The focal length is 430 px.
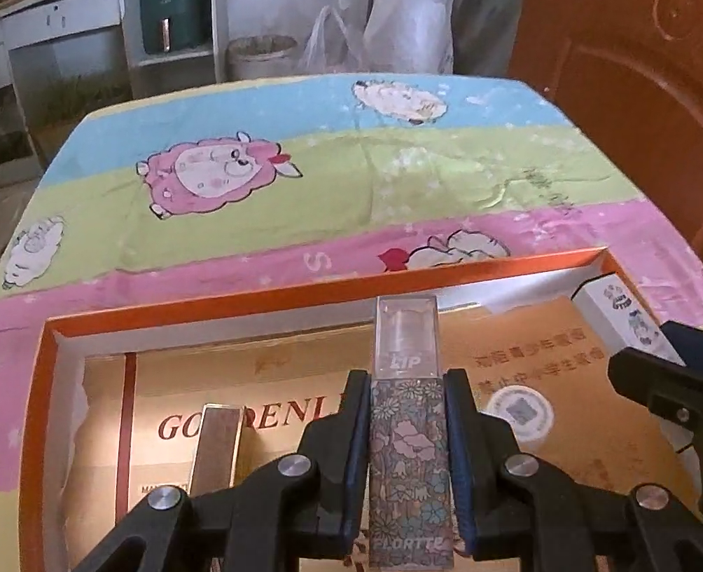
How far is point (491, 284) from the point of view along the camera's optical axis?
0.694 ft

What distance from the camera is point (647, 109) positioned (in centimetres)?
51.2

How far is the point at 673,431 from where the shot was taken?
116 millimetres

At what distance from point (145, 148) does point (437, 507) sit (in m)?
0.36

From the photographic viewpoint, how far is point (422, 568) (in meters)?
0.08

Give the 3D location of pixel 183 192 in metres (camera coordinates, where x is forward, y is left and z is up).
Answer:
(0.290, 0.123, 0.066)

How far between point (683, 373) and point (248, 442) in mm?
162

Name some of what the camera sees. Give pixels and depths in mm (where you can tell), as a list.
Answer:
- small round jar [519,413]
- floral lip-gloss tube [409,448]: 102 mm
- sheep-print cloth [344,160]: 316 mm
- orange-rimmed box [288,291]: 189 mm
- mirrored stick [216,448]: 148 mm

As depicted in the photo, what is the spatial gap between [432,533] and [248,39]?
1901 mm

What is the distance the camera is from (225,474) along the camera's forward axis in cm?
14.1

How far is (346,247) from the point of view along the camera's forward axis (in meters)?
0.25

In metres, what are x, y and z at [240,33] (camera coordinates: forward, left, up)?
(1.572, 0.509, 1.059)

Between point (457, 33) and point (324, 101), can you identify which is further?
point (457, 33)

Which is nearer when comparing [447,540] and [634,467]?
[447,540]

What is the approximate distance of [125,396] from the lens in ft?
0.59

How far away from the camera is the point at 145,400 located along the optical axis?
181mm

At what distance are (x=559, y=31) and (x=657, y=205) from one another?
1.328ft

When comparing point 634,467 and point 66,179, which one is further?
point 66,179
